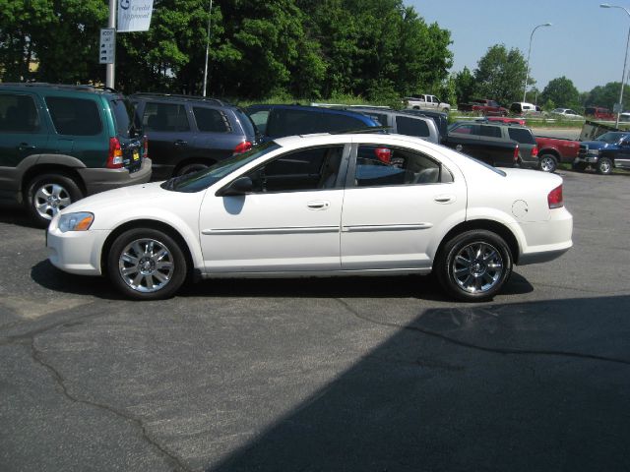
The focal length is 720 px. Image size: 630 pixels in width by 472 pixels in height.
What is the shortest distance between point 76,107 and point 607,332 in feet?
22.9

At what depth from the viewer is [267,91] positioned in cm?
5019

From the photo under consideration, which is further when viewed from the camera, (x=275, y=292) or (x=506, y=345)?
(x=275, y=292)

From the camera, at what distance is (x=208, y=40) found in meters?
42.2

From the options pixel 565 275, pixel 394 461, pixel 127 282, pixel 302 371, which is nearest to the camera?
pixel 394 461

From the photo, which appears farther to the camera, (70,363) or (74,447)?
(70,363)

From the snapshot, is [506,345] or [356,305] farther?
[356,305]

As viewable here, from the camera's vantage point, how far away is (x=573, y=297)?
7055 mm

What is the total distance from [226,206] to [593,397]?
3.37 meters

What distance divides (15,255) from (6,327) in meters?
2.55

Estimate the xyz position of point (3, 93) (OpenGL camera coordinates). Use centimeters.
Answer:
(-410, 187, -941)

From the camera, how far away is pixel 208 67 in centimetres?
4631

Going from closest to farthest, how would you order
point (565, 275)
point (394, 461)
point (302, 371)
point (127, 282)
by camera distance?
1. point (394, 461)
2. point (302, 371)
3. point (127, 282)
4. point (565, 275)

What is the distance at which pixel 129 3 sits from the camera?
1461 centimetres

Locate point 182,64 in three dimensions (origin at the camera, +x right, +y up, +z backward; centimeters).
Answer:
(-778, 1009, -4206)

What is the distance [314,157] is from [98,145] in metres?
3.82

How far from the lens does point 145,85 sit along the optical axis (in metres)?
45.0

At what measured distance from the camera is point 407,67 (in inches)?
2618

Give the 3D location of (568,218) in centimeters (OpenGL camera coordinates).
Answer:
(244, 17, -688)

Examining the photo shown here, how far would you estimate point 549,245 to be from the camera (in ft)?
22.2

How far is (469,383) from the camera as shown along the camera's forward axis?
4.75 m

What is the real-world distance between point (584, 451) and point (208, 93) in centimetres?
4817

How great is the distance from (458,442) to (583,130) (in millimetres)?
29042
